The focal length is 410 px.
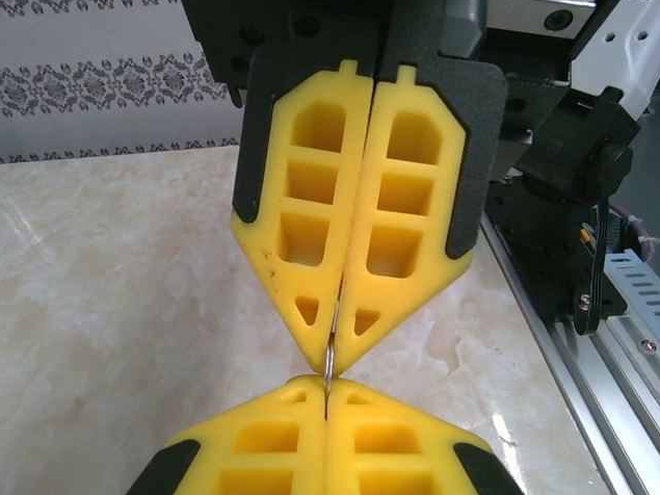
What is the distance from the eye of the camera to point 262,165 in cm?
8.6

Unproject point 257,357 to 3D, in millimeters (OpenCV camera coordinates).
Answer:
(-59, 89, 329)

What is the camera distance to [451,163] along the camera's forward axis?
0.084 m

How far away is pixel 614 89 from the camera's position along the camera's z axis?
0.284 metres

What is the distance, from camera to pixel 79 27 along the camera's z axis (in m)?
0.546

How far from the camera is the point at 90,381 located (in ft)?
1.048

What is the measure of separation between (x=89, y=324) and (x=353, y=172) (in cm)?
36.4

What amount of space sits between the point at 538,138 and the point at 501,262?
124mm

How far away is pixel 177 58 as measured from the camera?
1.895ft

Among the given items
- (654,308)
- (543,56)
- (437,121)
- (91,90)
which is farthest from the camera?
(91,90)

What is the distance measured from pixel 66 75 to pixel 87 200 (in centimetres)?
22.3

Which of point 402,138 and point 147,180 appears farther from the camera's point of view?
point 147,180

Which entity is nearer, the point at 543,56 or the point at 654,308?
the point at 543,56

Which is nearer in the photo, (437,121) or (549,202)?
(437,121)

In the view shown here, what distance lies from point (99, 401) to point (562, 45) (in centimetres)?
35.4

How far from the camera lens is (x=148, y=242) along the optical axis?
440mm

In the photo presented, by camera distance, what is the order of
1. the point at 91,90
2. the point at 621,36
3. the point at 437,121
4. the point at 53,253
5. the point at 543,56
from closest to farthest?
the point at 437,121
the point at 543,56
the point at 621,36
the point at 53,253
the point at 91,90

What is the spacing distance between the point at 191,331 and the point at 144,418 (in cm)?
7.9

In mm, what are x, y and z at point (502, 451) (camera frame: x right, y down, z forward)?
(113, 134, 267)

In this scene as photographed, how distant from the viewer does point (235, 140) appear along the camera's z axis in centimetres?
66.5

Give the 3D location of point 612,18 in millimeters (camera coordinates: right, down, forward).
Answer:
(194, -157, 282)

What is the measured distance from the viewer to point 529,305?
35.3cm

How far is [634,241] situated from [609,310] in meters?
0.109
